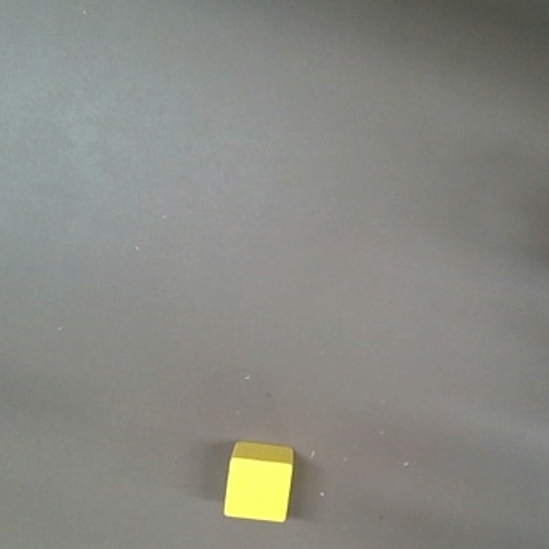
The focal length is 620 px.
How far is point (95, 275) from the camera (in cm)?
52.1
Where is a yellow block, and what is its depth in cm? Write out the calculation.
Pixel: (260, 466)
Edges: (254, 519), (263, 444)
Span in the image = √((263 − 254)² + (519 − 444)²) = 76 px
True span ≈ 6.1 cm
Distance from the camera = focal length × true span / span in the image = 620 × 6.1 / 76 = 49.8 cm
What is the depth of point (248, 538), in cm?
55.3
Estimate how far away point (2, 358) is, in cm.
53.2
